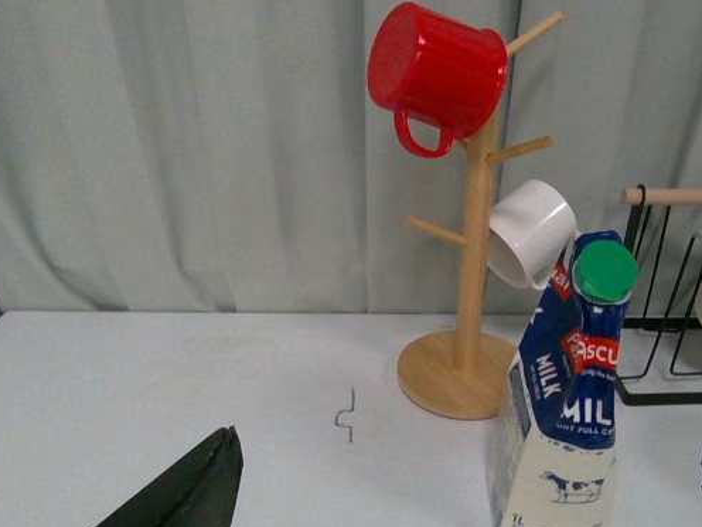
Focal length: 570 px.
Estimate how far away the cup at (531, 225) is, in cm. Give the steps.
Real size ~ 9.2 cm
Endpoints: (502, 278), (553, 187)
Size in pixels = sqrt((553 - 502)**2 + (278 - 187)**2) = 104 px
Distance from the camera = focal length * real size / size in pixels = 570 * 9.2 / 104 = 50.4 cm
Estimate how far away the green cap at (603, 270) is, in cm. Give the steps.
Real size ~ 3.1 cm
Endpoints: (583, 250), (627, 294)
Size in pixels = sqrt((627 - 583)**2 + (294 - 250)**2) = 62 px
Distance from the camera = focal length * real size / size in pixels = 570 * 3.1 / 62 = 28.5 cm
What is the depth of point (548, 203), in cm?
46.6
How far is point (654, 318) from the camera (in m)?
0.618
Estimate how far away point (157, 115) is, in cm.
49.3
